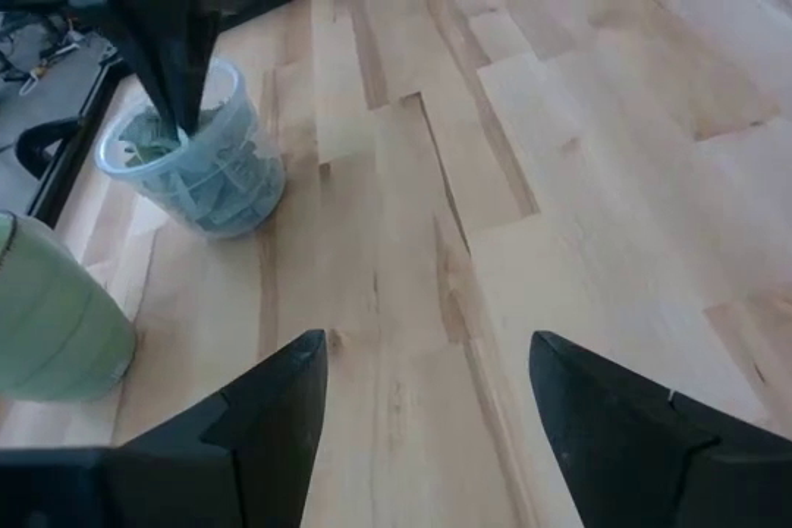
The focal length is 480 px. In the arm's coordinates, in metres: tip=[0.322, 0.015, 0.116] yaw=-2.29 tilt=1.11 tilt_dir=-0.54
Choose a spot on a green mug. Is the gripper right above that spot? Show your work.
Green mug: at (22, 329)
Spot straight below the gripper: (510, 494)
Gap right in the image ≈ -0.214 m
Gap up in the image ≈ 0.074 m
Image right, in the arm's axes = (cos(yaw), sin(yaw)) = (cos(-2.29), sin(-2.29)) = (-0.659, -0.752)
Image up, in the arm's axes = (-sin(yaw), cos(yaw)) = (0.752, -0.659)
Move = gap right * image right + gap up * image up = -0.214 * (-0.659, -0.752) + 0.074 * (0.752, -0.659) = (0.197, 0.112) m
New position = tip + move = (0.322, 0.015) + (0.197, 0.112) = (0.519, 0.127) m
Length of the move = sqrt(0.197^2 + 0.112^2) = 0.227 m
Lined up (within 0.02 m)? 0.227 >= 0.02, so no
